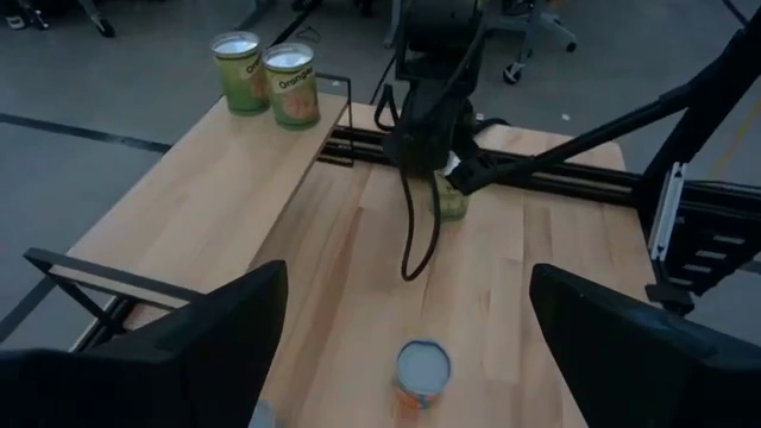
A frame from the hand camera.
The orange can @ (x=422, y=375) closer than 60 cm to the fingertips? Answer yes or no. yes
